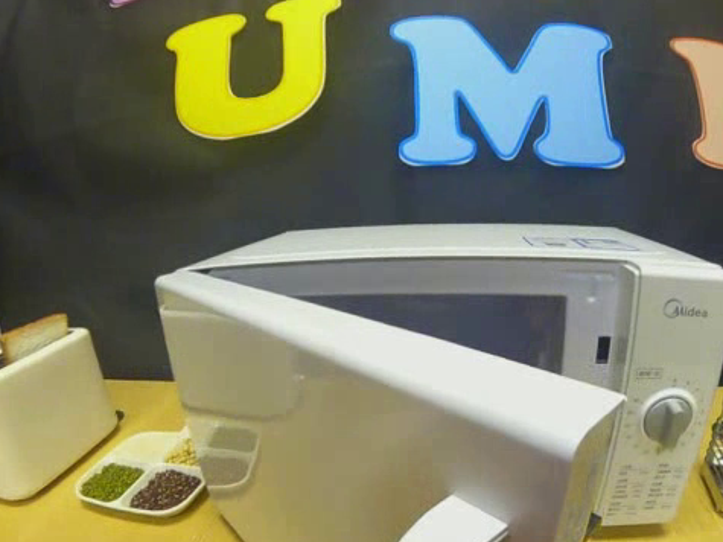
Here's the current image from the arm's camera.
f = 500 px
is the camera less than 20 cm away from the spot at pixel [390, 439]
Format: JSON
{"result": true}

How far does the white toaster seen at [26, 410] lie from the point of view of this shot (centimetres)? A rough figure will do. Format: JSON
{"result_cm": 44}

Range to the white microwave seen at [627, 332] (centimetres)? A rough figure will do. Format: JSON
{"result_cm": 28}

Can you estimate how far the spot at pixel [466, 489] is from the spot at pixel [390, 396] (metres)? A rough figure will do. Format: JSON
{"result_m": 0.04}

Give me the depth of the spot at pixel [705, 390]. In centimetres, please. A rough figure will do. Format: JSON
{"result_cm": 27}

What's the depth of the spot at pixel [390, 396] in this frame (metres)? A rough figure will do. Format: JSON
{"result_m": 0.14}

